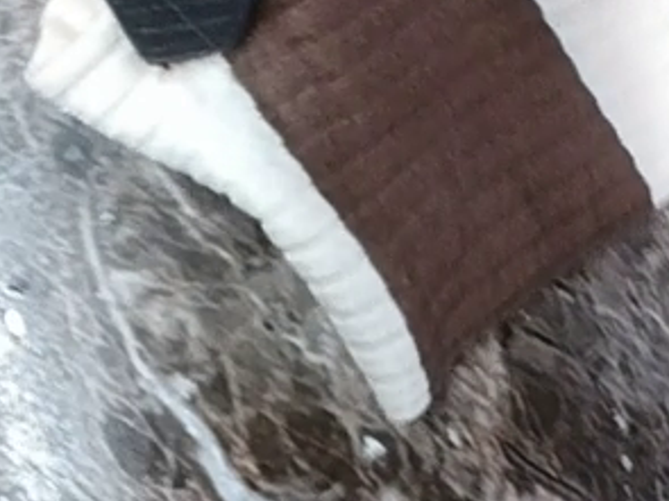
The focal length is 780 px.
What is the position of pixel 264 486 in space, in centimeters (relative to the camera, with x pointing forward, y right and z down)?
(14.0, -1.3, 4.4)

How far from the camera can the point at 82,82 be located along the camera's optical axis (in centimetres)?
11.0

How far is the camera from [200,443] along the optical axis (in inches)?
5.46

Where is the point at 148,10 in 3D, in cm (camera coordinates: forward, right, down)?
(10.4, -2.6, -3.4)

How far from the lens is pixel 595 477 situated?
15.0cm

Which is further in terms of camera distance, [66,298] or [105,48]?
[66,298]

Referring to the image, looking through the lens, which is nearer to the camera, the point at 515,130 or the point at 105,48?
the point at 105,48

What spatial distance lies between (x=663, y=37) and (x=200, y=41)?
0.288ft

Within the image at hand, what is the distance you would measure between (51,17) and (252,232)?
54 mm

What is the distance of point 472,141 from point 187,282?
0.185 ft

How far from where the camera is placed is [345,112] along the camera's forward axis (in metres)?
0.122

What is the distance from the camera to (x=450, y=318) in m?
0.130

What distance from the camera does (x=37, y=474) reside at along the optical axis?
134 millimetres

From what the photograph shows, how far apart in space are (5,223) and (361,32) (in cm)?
7.2

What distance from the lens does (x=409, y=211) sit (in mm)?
125

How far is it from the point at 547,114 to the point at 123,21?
0.246 ft

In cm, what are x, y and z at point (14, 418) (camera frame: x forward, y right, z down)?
(13.4, -6.0, 3.0)

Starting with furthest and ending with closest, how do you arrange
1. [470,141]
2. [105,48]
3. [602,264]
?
1. [602,264]
2. [470,141]
3. [105,48]

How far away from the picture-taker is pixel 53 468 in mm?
134

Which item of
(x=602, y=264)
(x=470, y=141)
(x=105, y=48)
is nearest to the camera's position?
(x=105, y=48)

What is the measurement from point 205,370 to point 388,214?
0.045m

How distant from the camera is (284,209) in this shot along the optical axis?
11.8cm

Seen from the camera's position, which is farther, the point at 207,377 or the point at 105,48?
the point at 207,377
